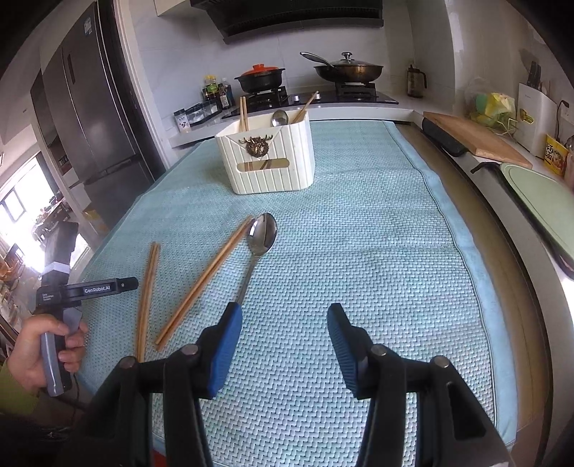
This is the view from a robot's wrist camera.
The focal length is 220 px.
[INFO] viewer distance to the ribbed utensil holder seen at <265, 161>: 362 millimetres
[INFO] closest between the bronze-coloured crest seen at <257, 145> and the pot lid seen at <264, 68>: The bronze-coloured crest
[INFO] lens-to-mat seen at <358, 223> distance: 310 millimetres
